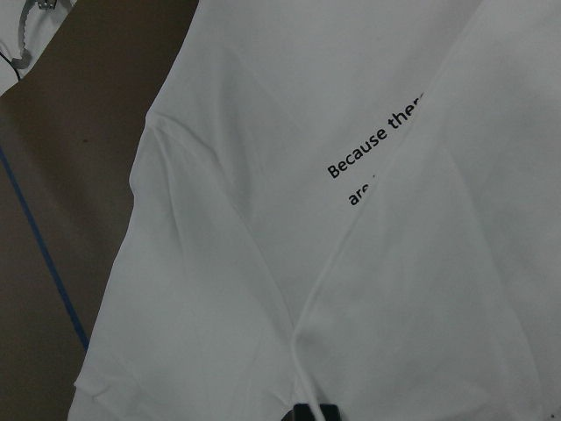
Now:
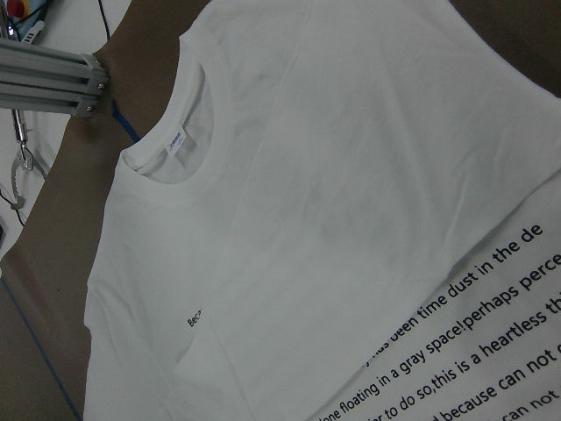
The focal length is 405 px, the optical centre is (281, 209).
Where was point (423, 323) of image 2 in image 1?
out of view
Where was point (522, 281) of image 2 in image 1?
out of view
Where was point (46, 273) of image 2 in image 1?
[72, 114]
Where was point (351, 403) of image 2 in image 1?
out of view
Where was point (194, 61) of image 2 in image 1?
out of view
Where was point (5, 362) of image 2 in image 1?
out of view
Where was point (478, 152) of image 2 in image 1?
out of view
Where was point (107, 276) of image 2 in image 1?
[182, 107]
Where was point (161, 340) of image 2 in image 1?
[269, 201]
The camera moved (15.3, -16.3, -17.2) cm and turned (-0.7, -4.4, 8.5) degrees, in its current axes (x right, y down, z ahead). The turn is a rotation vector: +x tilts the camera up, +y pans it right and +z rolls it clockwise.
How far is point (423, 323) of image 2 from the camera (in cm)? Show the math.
Match in image 1: out of view, so can't triangulate
Depth: about 31.1 cm
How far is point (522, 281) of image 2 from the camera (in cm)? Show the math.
Match in image 1: out of view, so can't triangulate
Depth: about 27.3 cm
